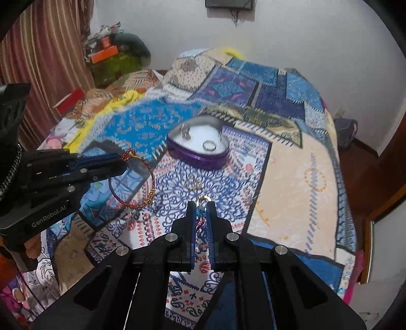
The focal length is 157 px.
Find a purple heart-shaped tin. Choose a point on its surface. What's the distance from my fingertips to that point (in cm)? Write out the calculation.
Where the fingertips would meet: pixel (199, 211), depth ≈ 12.9 cm
Purple heart-shaped tin: pixel (198, 157), depth ≈ 23.0 cm
Ahead = object depth - fingertip depth = 23.0 - 12.9 = 10.1 cm
Right of the fingertips ≈ -0.1 cm
Down from the fingertips ≈ -5.1 cm
Total distance = sqrt(ahead^2 + right^2 + down^2) = sqrt(10.1^2 + (-0.1)^2 + (-5.1)^2) = 11.3 cm
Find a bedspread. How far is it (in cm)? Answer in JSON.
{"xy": [291, 177], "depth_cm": 23.8}
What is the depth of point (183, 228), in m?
0.087
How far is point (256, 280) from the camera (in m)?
0.048
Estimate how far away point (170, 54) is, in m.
1.320
